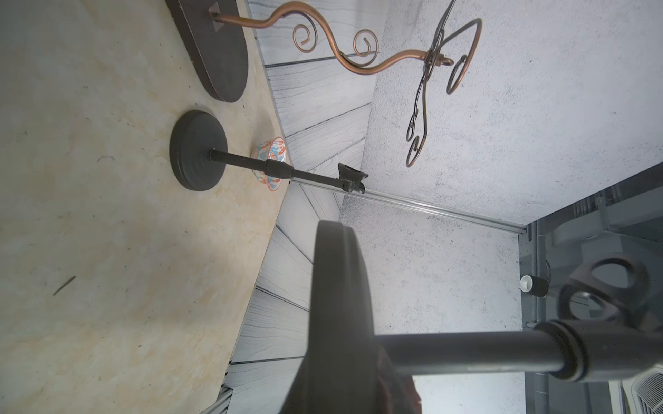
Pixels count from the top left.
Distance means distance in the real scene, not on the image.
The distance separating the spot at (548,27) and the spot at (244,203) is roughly 65.8 cm.
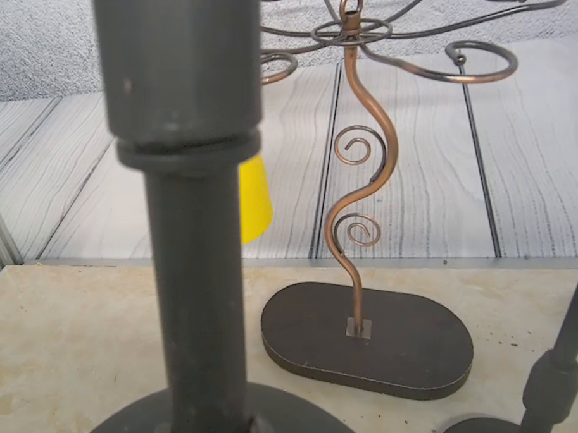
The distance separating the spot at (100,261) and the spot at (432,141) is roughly 50.8 cm.
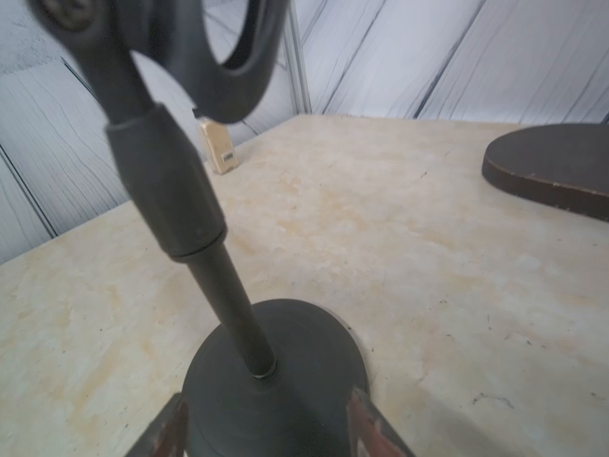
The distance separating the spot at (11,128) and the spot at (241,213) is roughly 37.2 cm.
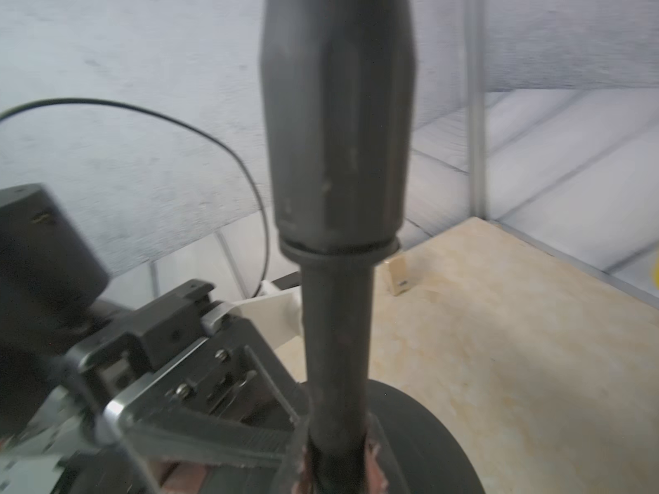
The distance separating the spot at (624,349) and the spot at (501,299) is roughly 15.5 cm.
